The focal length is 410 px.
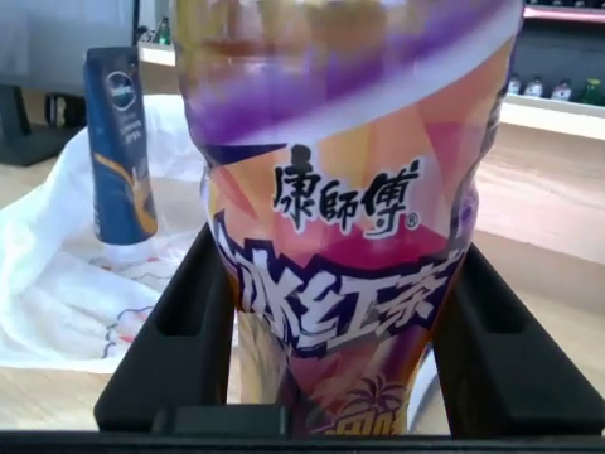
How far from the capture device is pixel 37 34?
589 millimetres

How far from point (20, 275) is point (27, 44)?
0.423 m

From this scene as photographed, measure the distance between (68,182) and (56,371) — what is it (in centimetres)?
20.3

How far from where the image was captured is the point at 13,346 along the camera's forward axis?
0.291 metres

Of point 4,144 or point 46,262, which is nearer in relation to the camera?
point 46,262

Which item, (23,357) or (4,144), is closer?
(23,357)

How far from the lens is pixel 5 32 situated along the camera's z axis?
601mm

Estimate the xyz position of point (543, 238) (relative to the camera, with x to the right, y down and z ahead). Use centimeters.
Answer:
(28.6, 1.4, 49.3)

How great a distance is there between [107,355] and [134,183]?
169mm

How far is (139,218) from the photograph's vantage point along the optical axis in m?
0.411

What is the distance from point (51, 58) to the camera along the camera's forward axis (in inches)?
23.24

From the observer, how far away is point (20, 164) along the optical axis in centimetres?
64.3

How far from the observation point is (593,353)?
0.359m

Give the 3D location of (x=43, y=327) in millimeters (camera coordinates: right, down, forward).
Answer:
(-199, 77, 315)

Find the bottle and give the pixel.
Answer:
[351, 150]

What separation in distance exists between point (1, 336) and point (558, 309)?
488 mm

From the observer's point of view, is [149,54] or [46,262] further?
[149,54]

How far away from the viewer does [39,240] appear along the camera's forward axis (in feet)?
1.219
